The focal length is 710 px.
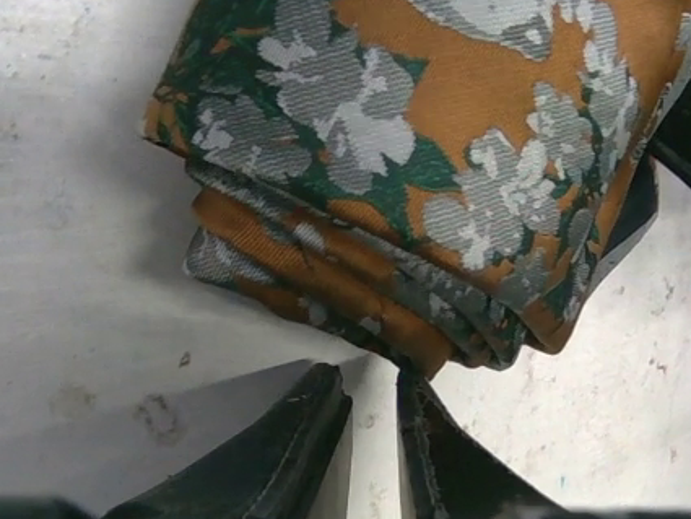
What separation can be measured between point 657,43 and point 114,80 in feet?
0.281

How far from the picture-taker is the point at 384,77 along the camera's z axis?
0.087 meters

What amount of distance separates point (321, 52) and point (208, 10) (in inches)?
0.66

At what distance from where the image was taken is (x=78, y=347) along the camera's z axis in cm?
12.1

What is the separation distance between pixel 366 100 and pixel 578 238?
4.0 centimetres

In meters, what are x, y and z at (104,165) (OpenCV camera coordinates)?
(-0.039, -0.015, 0.119)

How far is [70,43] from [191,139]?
0.039m

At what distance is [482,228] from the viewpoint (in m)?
0.092

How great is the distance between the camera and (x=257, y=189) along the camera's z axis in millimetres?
94

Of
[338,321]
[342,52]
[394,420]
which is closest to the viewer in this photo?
[342,52]

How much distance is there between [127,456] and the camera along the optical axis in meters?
0.129

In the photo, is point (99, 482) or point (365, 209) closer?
point (365, 209)

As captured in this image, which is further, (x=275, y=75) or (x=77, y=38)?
(x=77, y=38)

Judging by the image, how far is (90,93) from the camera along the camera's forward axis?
0.381 ft

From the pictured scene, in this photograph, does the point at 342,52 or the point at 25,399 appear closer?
the point at 342,52

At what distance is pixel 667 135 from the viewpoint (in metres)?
0.185

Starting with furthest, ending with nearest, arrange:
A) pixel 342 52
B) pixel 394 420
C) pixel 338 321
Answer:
pixel 394 420
pixel 338 321
pixel 342 52

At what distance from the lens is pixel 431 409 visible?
0.366 ft

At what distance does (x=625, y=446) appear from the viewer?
9.61 inches

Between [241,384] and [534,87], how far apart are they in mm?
82

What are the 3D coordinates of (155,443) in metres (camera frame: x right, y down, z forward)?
(-0.035, 0.034, 0.132)

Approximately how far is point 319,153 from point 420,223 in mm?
15

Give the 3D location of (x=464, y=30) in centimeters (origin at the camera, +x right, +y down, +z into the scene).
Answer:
(1.5, -2.8, 8.7)
